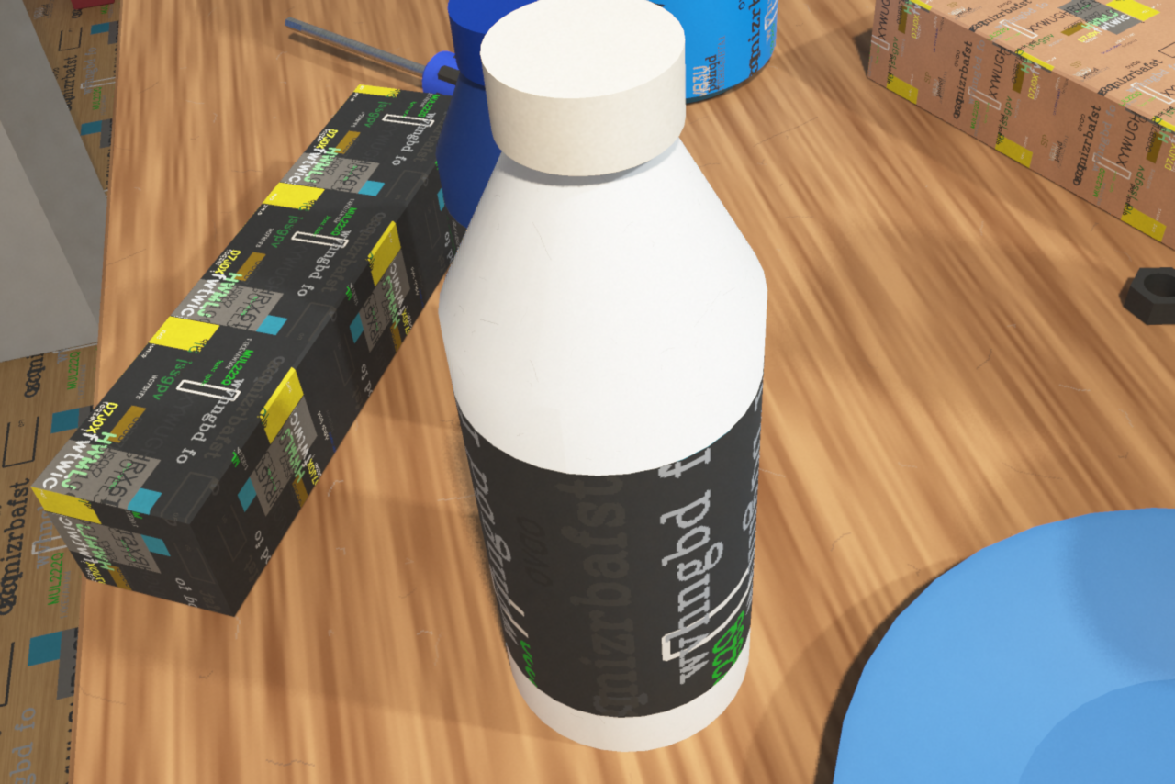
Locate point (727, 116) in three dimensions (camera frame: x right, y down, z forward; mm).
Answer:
(51, -101, 446)

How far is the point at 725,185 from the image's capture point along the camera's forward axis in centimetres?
41.6

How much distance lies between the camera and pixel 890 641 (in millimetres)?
265

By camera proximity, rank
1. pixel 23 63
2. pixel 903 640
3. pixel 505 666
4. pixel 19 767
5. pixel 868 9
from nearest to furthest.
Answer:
1. pixel 903 640
2. pixel 505 666
3. pixel 868 9
4. pixel 19 767
5. pixel 23 63

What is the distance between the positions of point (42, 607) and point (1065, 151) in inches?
53.29

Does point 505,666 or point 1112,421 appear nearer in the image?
point 505,666

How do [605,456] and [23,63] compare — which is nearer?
[605,456]

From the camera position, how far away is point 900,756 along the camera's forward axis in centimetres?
25.0

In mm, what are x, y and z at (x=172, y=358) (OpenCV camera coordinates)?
(-107, -9, 315)

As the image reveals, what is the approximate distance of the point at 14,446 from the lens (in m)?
1.627

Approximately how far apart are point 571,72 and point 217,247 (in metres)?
0.268

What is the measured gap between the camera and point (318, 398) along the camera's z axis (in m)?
0.325

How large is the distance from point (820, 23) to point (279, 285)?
0.863ft

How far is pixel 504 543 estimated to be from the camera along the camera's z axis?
9.18 inches

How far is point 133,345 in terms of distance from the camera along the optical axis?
37.9 centimetres

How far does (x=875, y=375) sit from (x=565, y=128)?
0.651 ft

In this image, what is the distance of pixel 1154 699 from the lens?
267mm
